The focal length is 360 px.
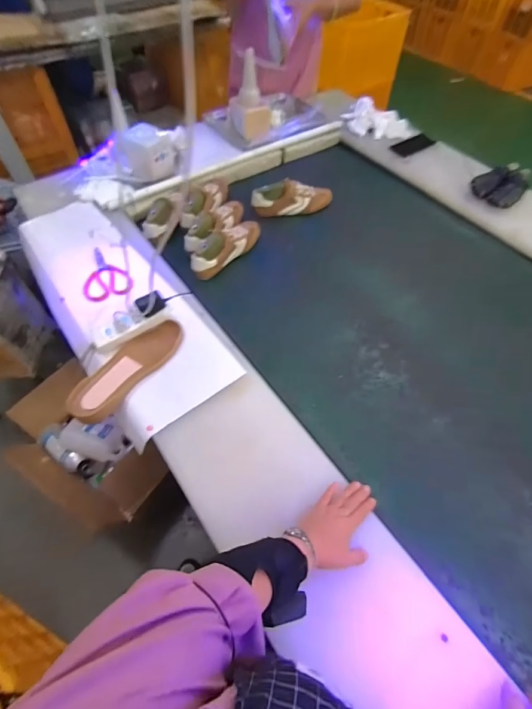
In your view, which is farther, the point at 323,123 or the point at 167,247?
the point at 323,123

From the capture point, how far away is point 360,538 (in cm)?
59.9

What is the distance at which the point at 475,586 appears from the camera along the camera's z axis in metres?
0.59

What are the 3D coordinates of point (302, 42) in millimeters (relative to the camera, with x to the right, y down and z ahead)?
(140, -1191, 1363)

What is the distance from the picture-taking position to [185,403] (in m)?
0.72

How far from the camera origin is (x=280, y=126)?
130.0 cm

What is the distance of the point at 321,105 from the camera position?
4.554 ft

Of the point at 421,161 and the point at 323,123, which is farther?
the point at 323,123

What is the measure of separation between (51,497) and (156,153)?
110.4cm

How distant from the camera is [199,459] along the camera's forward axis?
2.092ft

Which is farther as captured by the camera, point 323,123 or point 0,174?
point 0,174

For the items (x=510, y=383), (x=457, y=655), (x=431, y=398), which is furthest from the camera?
(x=431, y=398)

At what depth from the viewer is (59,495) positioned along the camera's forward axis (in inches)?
43.83

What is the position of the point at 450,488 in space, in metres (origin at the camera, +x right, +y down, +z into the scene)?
(0.349, 0.254, 0.676)

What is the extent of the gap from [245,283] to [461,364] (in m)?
0.70

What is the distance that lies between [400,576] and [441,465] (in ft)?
0.75

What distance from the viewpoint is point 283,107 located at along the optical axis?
1456mm

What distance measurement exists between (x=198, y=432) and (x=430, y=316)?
88.9 centimetres

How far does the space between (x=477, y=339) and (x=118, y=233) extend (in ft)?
3.57

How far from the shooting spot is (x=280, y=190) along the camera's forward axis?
1090 mm

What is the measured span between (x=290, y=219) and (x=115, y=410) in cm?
79.1

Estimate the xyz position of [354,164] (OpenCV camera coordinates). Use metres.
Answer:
(0.334, -0.713, 1.341)

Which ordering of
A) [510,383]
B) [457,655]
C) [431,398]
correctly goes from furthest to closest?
[431,398] → [510,383] → [457,655]
